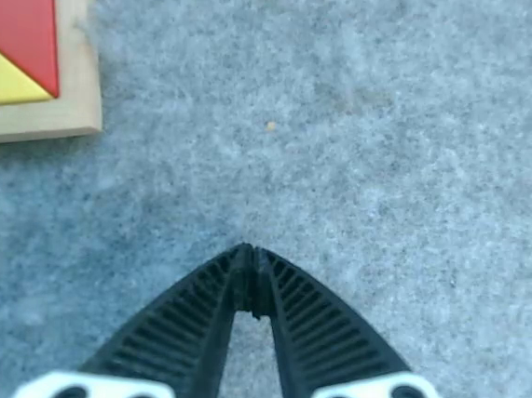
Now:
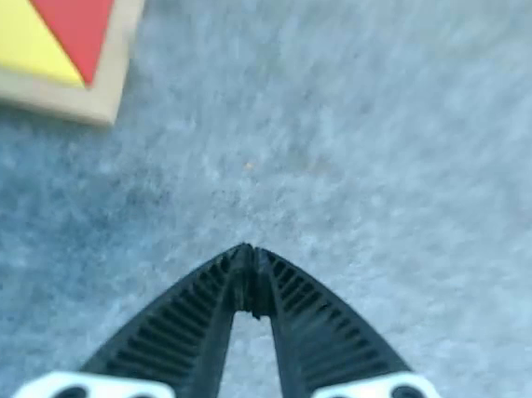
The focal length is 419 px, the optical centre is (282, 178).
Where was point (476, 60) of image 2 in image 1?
out of view
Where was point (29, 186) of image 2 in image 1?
[35, 225]
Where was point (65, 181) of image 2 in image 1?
[70, 209]
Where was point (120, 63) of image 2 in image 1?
[83, 57]
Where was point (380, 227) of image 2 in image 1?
[464, 151]
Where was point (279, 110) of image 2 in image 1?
[288, 48]
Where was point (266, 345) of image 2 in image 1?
hidden
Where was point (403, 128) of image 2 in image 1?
[459, 15]
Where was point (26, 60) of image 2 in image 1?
out of view
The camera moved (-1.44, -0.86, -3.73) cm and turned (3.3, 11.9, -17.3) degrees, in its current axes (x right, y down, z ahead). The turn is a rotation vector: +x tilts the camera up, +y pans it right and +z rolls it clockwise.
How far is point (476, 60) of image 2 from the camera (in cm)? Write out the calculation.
Match in image 1: out of view, so can't triangulate
Depth by eye ≈ 21.6 cm
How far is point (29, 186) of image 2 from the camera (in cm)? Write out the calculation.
Match in image 1: (35, 225)
Lens distortion: small
Without the rotation = (35, 225) rotated by (-3.3, -11.9, 17.3) degrees = (-108, 156)
Parallax in x = -108 - 29 = -137 px
Pixels from centre = -108 - 282 = -390 px
Depth = (focal length * move right - pixels from centre * move ahead) / parallax = (419 * (-1.44) - (-390) * (-3.73)) / (-137) = (-603.36 - 1454.7) / (-137) = -2058.06 / (-137) = 15.0 cm
